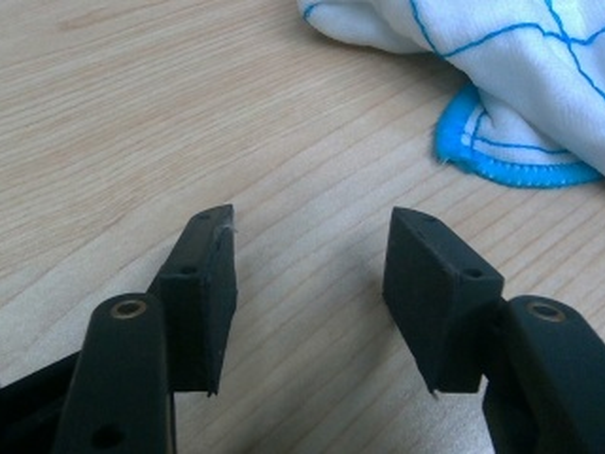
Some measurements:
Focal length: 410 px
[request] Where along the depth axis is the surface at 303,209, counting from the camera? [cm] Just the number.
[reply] 12.1
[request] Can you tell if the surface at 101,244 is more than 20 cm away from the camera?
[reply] no
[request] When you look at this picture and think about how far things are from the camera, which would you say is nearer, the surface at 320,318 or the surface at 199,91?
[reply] surface at 320,318
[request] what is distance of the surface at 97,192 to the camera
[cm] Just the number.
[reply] 11.9
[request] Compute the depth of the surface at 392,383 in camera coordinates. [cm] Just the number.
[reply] 9.9
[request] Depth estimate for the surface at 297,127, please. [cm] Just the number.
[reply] 13.6
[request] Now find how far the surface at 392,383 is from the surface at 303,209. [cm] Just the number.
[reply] 5.2
